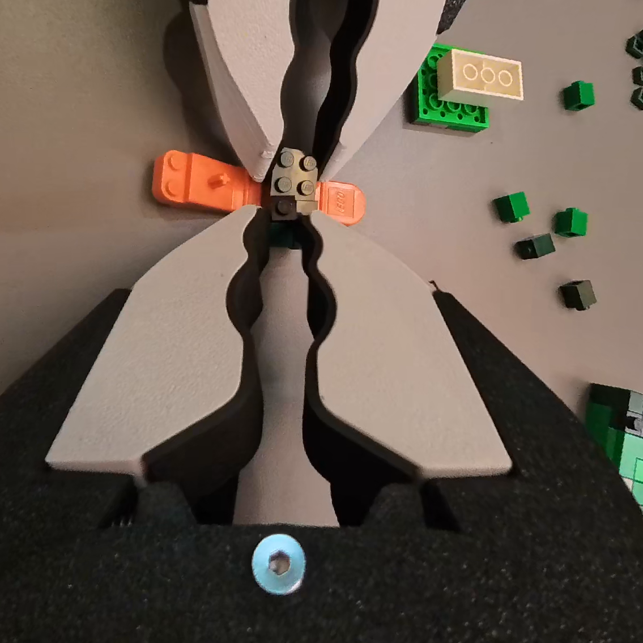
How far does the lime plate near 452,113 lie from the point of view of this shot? 17.5 centimetres.
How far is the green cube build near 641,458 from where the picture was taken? 19.6 centimetres.
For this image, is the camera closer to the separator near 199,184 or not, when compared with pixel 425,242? Yep.
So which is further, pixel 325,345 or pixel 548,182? Pixel 548,182.
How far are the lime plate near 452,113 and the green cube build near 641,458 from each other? 15.1 centimetres.
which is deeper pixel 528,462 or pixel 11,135 Pixel 11,135.
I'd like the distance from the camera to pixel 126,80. 13.4 centimetres.
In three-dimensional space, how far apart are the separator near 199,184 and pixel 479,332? 9.2 centimetres.
